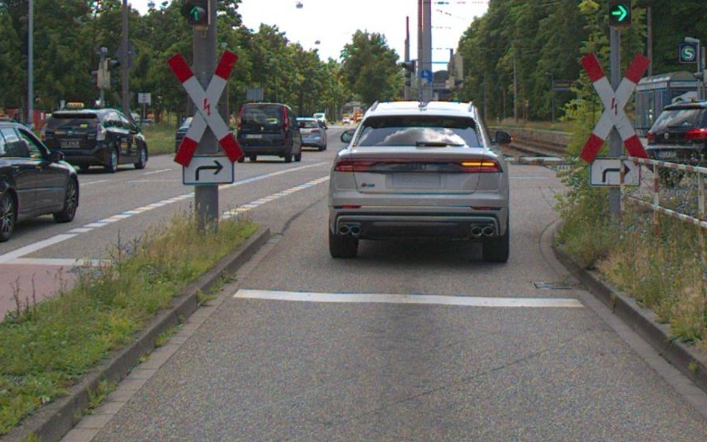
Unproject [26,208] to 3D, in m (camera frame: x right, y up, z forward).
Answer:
(-4.16, 0.16, 16.87)

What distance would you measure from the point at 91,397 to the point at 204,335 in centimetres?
251

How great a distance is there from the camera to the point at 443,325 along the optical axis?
1002 centimetres

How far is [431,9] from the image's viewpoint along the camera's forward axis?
49829mm

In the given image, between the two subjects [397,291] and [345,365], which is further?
[397,291]

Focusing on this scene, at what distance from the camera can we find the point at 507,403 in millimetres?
7272

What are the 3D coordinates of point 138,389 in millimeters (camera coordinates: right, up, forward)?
(-1216, -901, 7550)

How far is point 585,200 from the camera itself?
17129 millimetres

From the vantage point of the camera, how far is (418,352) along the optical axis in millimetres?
8886

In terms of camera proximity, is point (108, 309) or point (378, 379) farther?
point (108, 309)

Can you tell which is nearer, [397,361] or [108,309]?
[397,361]

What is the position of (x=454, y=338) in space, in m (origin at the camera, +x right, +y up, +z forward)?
(0.73, -0.81, 9.47)

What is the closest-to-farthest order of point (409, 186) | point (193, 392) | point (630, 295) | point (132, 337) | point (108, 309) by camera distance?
point (193, 392) → point (132, 337) → point (108, 309) → point (630, 295) → point (409, 186)

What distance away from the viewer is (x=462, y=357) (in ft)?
28.8

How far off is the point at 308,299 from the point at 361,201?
91.4 inches

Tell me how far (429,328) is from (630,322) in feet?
5.53

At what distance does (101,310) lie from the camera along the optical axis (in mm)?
9440

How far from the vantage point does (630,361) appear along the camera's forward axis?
8.52 metres

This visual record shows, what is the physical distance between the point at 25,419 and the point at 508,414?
251cm

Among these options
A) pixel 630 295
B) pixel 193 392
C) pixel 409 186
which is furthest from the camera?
pixel 409 186

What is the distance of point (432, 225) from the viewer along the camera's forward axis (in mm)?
13310

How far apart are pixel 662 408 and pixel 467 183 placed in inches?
253

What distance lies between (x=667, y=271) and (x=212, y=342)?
3611 millimetres
